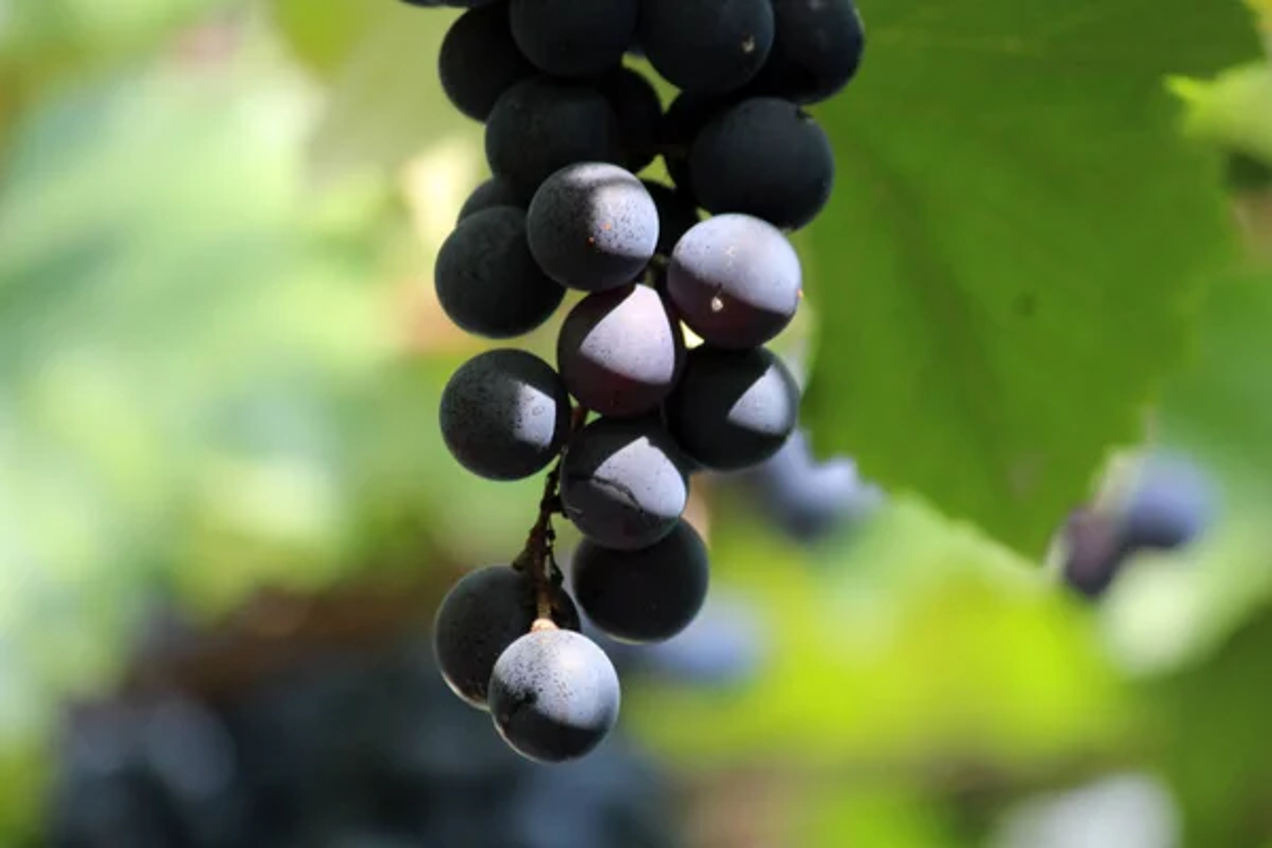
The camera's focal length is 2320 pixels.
Q: Is the ripe grape at (488, 626) more distant from the camera than 30cm?
A: no
Q: Pixel (736, 316) further away than pixel (950, 121)?
A: no
Q: what depth is the grape stem at (545, 535) at
Give it in centimeters. Round it. Number only.
A: 25
Q: Tell me the distance from the viewpoint to the grape at (764, 164). Give it in centimeters. Round it. Number only.
A: 25
Q: What's the distance to pixel (851, 316) from the camera position (centimeters)? Round it. Number only.
A: 33
Q: I want to know how far pixel (933, 327) is from the camera. Give it in centimeters. Round it. Number only.
A: 32
Q: Measure the ripe grape at (488, 626) to the grape at (764, 164), straight line. Give it in centimeters. Round it. Number only.
A: 6
